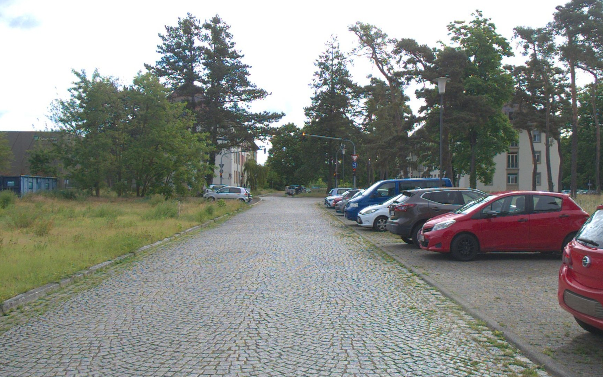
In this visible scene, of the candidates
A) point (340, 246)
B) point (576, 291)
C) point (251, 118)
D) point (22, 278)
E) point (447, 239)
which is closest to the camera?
point (576, 291)

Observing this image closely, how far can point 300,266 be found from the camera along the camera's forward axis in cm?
1096

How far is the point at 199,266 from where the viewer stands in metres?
11.0

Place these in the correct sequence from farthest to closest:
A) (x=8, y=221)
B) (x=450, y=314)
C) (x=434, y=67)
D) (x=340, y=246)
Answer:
(x=434, y=67)
(x=8, y=221)
(x=340, y=246)
(x=450, y=314)

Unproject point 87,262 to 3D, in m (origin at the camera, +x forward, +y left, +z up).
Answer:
(10.68, 4.05, -1.35)

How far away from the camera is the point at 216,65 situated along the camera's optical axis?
62.7 meters

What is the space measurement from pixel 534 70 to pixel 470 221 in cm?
6518

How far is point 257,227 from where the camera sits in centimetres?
2150

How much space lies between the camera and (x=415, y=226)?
598 inches

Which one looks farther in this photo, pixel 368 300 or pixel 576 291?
pixel 368 300

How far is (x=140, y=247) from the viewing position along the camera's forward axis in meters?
13.9

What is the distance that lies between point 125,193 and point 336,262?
35790 millimetres

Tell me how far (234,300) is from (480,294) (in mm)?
3685

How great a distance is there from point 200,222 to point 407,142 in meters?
28.4

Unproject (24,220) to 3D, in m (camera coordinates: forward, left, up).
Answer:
(19.61, 9.62, -1.06)

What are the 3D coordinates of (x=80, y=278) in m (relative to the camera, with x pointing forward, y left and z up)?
(9.58, 3.76, -1.45)

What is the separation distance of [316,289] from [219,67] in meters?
57.0

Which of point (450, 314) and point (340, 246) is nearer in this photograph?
point (450, 314)

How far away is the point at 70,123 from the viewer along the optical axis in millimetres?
43614

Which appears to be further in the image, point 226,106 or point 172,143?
point 226,106

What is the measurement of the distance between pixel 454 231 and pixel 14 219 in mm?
17360

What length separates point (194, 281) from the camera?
936 cm

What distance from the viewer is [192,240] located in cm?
1681
